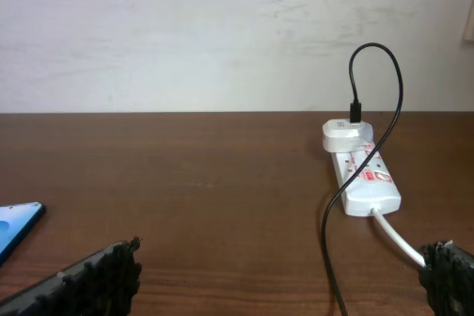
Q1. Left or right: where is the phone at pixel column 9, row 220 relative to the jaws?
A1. left

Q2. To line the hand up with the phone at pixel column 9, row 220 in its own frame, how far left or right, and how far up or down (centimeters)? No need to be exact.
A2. left by 31 centimeters, then down by 14 centimeters

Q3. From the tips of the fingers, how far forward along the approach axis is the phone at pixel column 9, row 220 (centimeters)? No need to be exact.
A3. 20 centimeters

